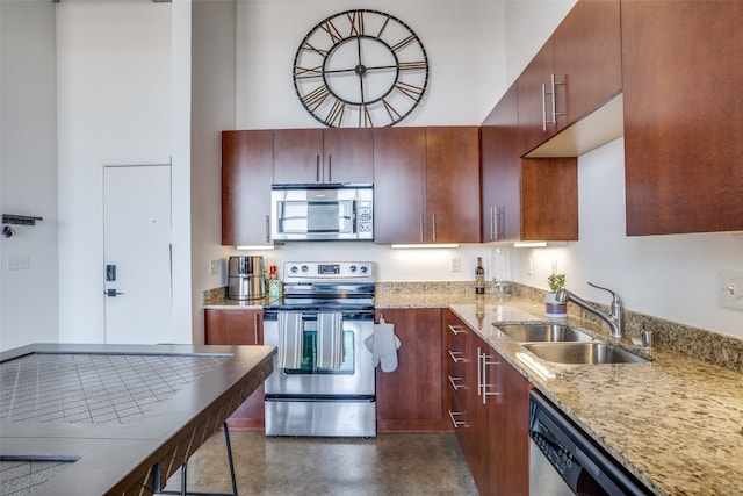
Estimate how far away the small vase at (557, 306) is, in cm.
205.1
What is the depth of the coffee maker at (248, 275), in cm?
287.9
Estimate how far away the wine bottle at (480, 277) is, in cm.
316.0
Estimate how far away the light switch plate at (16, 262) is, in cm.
303.3
